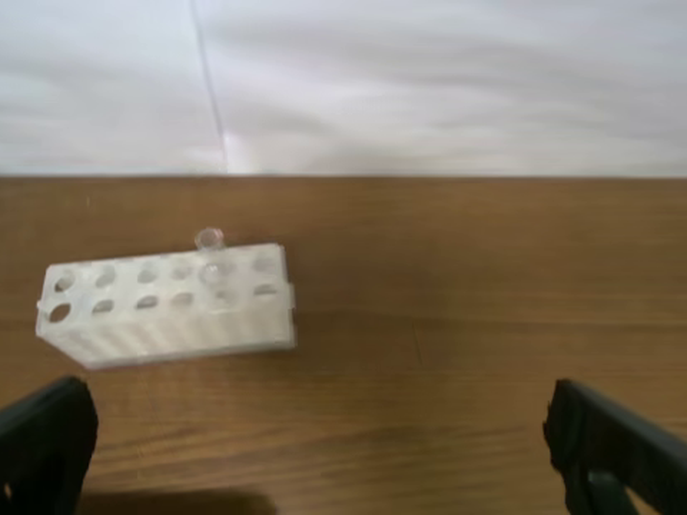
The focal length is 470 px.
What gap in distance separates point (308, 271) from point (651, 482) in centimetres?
38.9

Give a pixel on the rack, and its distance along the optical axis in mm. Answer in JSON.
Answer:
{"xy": [166, 303], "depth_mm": 331}

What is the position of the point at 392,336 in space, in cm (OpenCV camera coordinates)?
(4.4, 7.1, 42.2)

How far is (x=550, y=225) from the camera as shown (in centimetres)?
49.5

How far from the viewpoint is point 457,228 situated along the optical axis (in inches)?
19.14

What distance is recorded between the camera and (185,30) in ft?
1.207

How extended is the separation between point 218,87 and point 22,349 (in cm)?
28.9

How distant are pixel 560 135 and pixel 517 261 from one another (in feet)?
0.433

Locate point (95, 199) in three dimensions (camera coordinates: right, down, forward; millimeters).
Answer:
(-261, -61, 479)

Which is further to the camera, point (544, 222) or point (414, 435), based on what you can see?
point (544, 222)

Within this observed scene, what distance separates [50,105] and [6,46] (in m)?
0.061

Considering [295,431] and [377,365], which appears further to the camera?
[377,365]

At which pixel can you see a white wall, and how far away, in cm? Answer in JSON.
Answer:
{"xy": [435, 86], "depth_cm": 42.1}

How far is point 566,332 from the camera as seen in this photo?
43.5 centimetres

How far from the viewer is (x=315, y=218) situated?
0.482 meters

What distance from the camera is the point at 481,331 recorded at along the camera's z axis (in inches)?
16.93

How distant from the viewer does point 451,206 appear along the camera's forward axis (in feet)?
1.641

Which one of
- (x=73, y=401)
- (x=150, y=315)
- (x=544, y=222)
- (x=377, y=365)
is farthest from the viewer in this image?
(x=544, y=222)

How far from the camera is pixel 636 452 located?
0.243 ft
